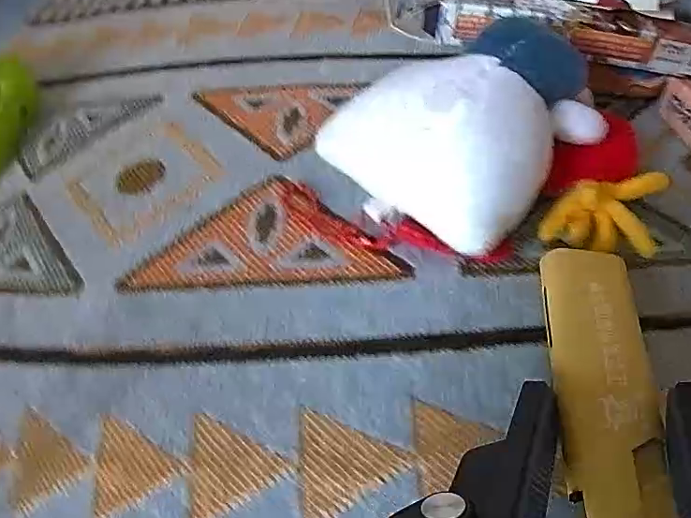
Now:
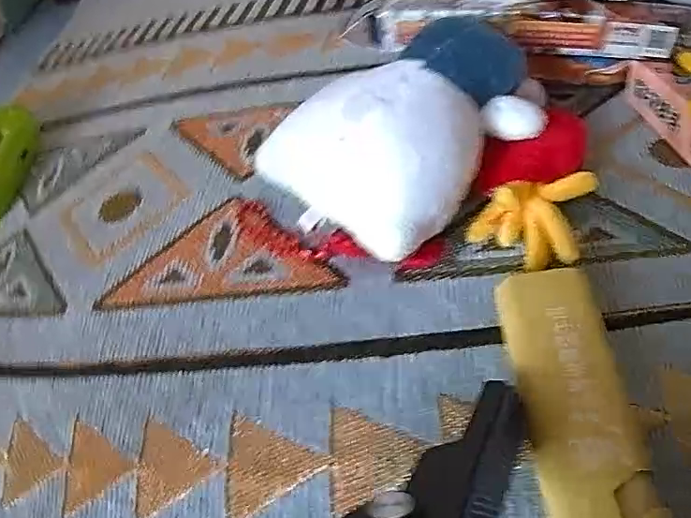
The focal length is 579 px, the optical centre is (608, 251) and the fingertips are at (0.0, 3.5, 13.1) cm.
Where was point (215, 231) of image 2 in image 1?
[257, 213]
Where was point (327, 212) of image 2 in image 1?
[394, 201]
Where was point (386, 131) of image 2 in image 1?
[468, 124]
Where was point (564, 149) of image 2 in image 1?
[624, 155]
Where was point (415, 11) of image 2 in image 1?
[476, 6]
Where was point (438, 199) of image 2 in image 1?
[519, 195]
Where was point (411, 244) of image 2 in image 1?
[493, 239]
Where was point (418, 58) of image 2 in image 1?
[490, 55]
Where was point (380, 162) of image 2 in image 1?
[462, 155]
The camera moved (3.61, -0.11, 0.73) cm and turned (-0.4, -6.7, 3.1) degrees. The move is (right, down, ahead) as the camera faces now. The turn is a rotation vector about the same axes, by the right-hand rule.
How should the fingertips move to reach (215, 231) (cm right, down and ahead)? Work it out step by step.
Match in image 1: (257, 213)
Lens distortion: too large to triangulate
Depth by eye ~ 14.6 cm
Right of the camera ~ -11.9 cm
Down from the camera ~ -0.6 cm
From the fingertips = (right, down, depth) - fingertips = (-11.9, -0.6, 14.6) - (0.0, 3.5, 13.1) = (-11.9, -4.1, 1.5) cm
Would the fingertips close on that exact spot? no
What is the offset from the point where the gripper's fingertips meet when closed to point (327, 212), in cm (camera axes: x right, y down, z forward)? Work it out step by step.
Match in image 1: (394, 201)
Lens distortion: too large to triangulate
Depth by eye ~ 13.9 cm
Right of the camera ~ -7.4 cm
Down from the camera ~ -1.0 cm
From the fingertips = (right, down, depth) - fingertips = (-7.4, -1.0, 13.9) - (0.0, 3.5, 13.1) = (-7.4, -4.5, 0.8) cm
Would the fingertips close on that exact spot? no
